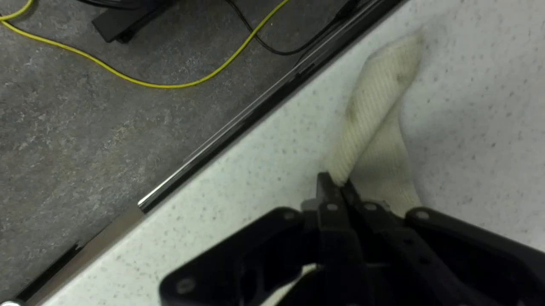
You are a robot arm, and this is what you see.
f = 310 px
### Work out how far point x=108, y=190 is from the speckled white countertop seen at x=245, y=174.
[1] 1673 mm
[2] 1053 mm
[2] 1053 mm

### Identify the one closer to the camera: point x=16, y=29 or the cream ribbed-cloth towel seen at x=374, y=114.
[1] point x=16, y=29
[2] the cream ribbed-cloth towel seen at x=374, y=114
[2] the cream ribbed-cloth towel seen at x=374, y=114

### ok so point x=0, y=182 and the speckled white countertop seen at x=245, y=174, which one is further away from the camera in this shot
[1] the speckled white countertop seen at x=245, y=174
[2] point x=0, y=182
[2] point x=0, y=182

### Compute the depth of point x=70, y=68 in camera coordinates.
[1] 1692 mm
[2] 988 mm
[2] 988 mm

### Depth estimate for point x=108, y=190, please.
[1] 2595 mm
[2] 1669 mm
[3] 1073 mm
[3] 1073 mm

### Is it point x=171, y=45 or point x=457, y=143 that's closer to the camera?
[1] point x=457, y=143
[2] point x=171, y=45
[1] point x=457, y=143

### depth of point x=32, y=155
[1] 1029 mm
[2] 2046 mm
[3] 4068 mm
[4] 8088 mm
[1] 1029 mm

